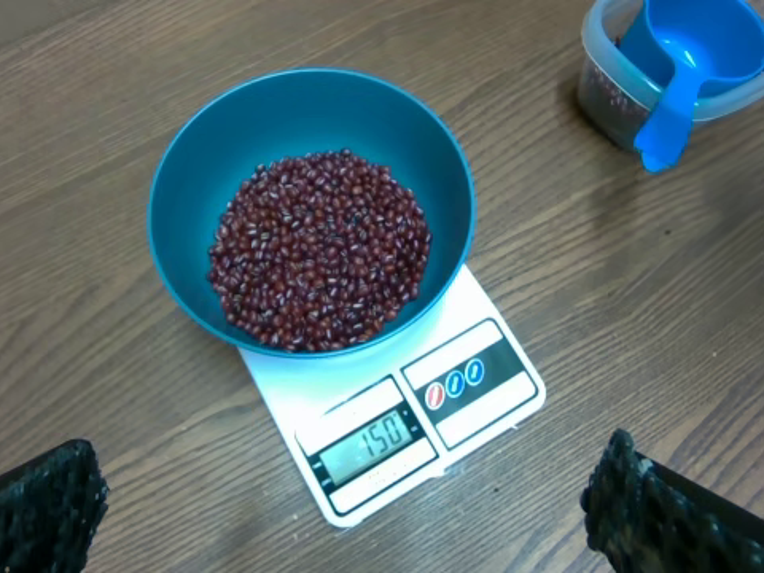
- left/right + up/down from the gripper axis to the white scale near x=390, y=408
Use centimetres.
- 2.1 centimetres to the right and 12.8 centimetres down
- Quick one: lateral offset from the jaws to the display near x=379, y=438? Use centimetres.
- 1.5 centimetres to the right
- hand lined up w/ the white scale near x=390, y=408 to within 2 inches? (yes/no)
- no
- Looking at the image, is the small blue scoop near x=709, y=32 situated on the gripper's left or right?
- right
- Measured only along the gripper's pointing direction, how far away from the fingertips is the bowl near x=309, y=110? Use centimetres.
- 25.9 centimetres
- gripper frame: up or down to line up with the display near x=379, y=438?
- down
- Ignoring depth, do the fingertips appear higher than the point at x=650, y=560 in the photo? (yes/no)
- yes
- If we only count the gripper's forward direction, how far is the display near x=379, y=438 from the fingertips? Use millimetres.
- 163 millimetres
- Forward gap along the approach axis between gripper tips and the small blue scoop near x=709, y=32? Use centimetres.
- 34.3 centimetres
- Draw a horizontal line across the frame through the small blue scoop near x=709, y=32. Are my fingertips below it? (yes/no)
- yes
